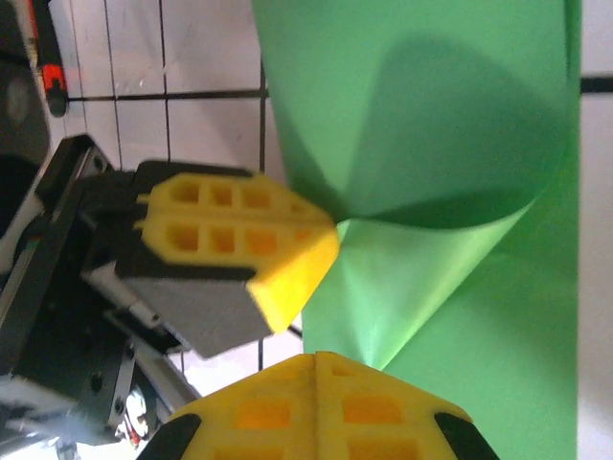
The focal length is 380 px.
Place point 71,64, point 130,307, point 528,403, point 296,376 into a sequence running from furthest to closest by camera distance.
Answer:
point 71,64, point 130,307, point 528,403, point 296,376

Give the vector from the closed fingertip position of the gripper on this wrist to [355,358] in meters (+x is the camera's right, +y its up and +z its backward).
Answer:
(0.016, -0.012, -0.046)

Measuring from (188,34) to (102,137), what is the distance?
19.1 centimetres

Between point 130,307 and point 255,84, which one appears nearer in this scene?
point 130,307

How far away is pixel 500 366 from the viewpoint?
0.101 meters

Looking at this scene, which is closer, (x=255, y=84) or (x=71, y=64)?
(x=255, y=84)

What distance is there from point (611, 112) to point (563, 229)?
0.026m

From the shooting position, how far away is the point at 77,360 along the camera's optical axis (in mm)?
107

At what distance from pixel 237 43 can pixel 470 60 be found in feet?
0.358

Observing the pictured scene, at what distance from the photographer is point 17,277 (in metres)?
0.111

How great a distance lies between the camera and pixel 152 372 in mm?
335

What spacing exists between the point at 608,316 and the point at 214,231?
0.103 metres

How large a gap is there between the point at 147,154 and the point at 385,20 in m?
0.206

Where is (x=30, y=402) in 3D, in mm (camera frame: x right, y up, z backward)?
(-74, -45, -100)

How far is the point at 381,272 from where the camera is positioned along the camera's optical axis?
120mm

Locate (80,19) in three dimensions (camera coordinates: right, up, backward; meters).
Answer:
(-0.199, 0.189, -0.330)

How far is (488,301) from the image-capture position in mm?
101

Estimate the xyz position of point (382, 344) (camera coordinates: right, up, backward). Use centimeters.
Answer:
(2.6, -3.7, -12.8)

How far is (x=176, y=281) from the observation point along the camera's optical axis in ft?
0.341

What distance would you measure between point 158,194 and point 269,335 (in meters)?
0.061

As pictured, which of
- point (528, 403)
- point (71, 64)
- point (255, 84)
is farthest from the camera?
point (71, 64)

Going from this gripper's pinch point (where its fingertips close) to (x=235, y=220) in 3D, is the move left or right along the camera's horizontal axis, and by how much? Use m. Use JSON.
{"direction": "left", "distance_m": 0.025}

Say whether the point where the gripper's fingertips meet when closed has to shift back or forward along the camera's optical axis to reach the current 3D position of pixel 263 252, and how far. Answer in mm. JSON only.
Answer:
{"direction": "forward", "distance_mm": 27}

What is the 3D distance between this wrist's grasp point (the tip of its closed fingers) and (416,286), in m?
0.039

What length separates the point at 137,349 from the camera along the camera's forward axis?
14.1 centimetres

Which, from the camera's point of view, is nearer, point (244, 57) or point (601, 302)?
point (601, 302)

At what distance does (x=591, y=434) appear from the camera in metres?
0.088
